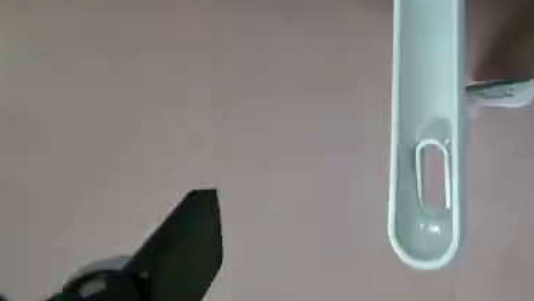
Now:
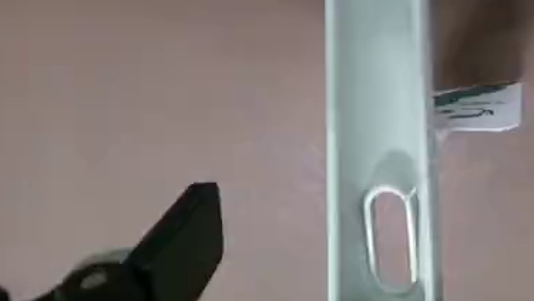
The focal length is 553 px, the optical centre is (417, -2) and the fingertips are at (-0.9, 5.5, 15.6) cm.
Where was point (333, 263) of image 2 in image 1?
[392, 190]
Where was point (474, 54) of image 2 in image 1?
[508, 54]
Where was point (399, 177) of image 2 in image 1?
[440, 134]
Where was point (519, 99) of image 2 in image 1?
out of view
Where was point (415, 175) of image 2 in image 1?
[451, 133]
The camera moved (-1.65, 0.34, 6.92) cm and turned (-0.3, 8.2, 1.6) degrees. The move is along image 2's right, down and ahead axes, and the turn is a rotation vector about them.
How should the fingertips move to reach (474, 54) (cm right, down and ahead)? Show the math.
Same point in image 1: (508, 54)
Lens distortion: small
Without the rotation = (508, 54) rotated by (0.3, -8.2, -1.6) degrees = (429, 49)
Parallax in x = 429 - 474 = -45 px
Pixels from centre = 429 - 417 = 12 px
Depth = (focal length * move right - pixels from centre * move ahead) / parallax = (553 * (-1.65) - 12 * 6.92) / (-45) = (-912.45 - 83.04) / (-45) = -995.49 / (-45) = 22.1 cm
Right of the camera = (x - centre x) * depth / focal length = (474 - 417) * 22.1 / 553 = 2.3 cm
Down from the camera = (y - centre y) * depth / focal length = (54 - (-2)) * 22.1 / 553 = 2.2 cm
From the fingertips = (right, down, depth) - fingertips = (2.3, 2.2, 22.1) - (-0.9, 5.5, 15.6) = (3.2, -3.3, 6.5) cm
If I closed now, would that point be between the fingertips? no
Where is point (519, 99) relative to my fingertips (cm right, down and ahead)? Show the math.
Same point in image 1: out of view, so can't triangulate
Depth ≈ 22.3 cm
Right of the camera = (x - centre x) * depth / focal length = (519 - 417) * 22.3 / 553 = 4.1 cm
Down from the camera = (y - centre y) * depth / focal length = (99 - (-2)) * 22.3 / 553 = 4.1 cm
From the fingertips = (right, down, depth) - fingertips = (4.1, 4.1, 22.3) - (-0.9, 5.5, 15.6) = (5.0, -1.4, 6.7) cm
If I closed now, would that point be between the fingertips? no
